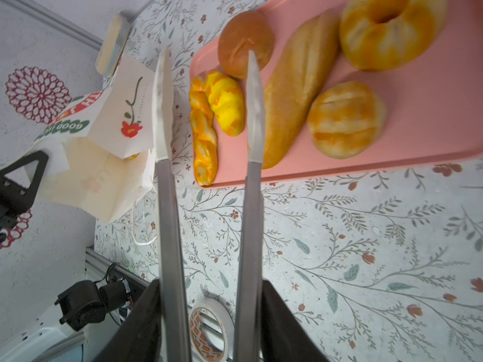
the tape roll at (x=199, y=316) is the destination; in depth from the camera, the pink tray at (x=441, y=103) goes farther
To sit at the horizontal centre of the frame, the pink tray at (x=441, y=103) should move left.
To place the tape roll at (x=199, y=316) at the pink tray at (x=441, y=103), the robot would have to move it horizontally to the right in the image.
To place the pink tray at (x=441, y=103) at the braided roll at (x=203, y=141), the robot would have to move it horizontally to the left in the image.
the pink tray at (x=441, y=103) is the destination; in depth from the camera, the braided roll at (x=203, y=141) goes closer
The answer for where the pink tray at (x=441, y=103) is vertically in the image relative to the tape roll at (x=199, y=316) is up.
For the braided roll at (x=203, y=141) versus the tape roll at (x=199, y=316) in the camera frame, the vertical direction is up.
